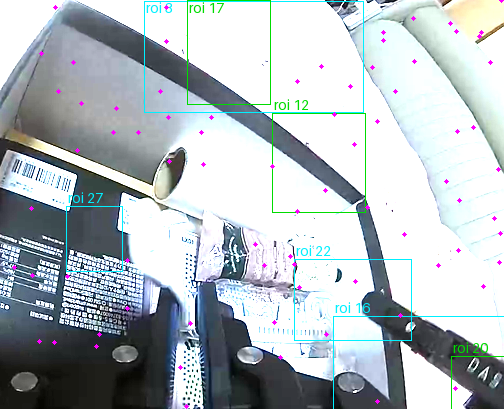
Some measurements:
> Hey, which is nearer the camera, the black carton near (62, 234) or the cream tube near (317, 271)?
The black carton.
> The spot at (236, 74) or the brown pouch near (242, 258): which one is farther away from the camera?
The spot at (236, 74).
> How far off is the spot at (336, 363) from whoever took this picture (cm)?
24.5 centimeters.
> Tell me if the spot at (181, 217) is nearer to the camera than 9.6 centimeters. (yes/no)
No.
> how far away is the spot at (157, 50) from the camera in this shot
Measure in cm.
16.0 centimeters.
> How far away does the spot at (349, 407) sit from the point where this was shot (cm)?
6.1 centimeters.
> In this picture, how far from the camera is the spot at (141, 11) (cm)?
31.1 centimeters.
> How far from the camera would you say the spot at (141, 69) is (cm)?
16.6 centimeters.
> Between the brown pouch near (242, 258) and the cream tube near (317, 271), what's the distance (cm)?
7.6 centimeters.
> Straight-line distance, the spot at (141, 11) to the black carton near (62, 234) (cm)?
29.5 centimeters.
